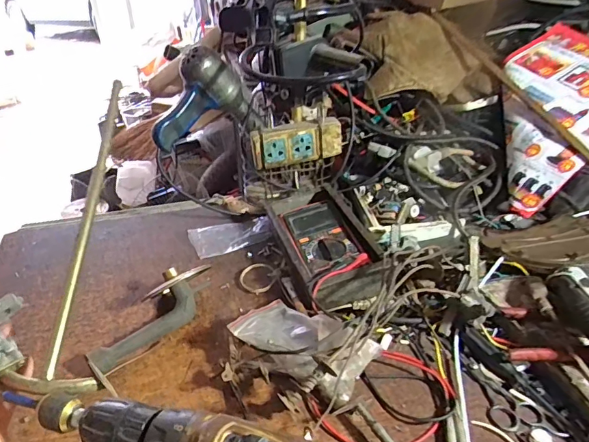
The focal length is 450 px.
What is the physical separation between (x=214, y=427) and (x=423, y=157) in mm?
612

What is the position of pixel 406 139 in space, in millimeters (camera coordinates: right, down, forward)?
(164, -121, 738)

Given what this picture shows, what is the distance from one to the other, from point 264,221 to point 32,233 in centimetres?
38.6

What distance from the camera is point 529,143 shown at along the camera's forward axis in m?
0.73

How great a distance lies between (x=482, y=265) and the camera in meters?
0.65

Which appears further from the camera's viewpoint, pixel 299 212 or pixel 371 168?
pixel 371 168

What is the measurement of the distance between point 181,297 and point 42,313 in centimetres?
19.3

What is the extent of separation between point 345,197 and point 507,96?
0.30 meters

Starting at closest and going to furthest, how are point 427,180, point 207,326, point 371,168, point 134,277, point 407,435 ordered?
point 407,435 → point 207,326 → point 134,277 → point 427,180 → point 371,168

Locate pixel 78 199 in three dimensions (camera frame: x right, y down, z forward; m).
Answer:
(-1.113, -0.116, 2.198)

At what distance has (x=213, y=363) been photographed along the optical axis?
490 mm

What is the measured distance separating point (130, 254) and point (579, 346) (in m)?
0.57

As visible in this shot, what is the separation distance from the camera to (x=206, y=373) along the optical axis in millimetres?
478

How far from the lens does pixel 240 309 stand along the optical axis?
0.56m

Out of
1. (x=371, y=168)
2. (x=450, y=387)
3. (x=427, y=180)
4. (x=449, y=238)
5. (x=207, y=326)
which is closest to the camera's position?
(x=450, y=387)

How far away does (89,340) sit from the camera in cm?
50.7

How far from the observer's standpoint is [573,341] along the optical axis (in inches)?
20.39

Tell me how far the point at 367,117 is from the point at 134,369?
536 millimetres

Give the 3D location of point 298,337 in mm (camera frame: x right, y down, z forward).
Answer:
(4, 132, 502)

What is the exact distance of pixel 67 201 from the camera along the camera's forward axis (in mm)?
2265

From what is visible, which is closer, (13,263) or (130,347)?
(130,347)

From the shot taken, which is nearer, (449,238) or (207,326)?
(207,326)

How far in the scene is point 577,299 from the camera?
510mm
